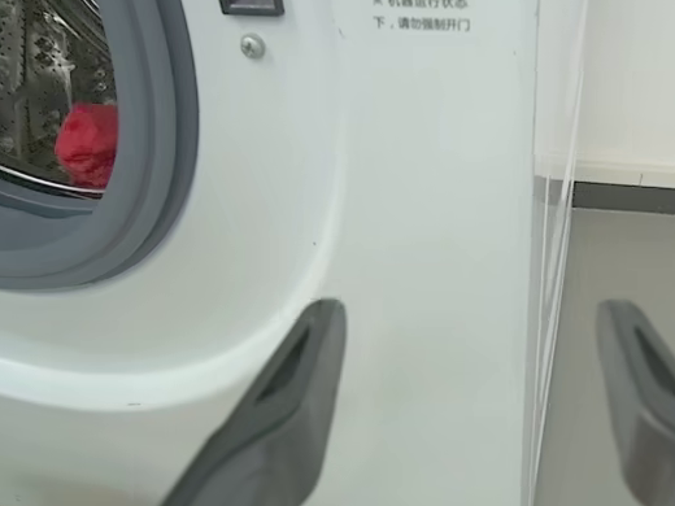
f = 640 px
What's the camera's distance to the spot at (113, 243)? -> 34.0 cm.
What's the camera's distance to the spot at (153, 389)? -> 40.1 cm.
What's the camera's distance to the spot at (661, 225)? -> 82.3 cm.
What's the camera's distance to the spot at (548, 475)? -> 56.7 cm.
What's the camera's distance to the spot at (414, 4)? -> 19.0 cm.
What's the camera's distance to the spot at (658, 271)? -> 75.5 cm.
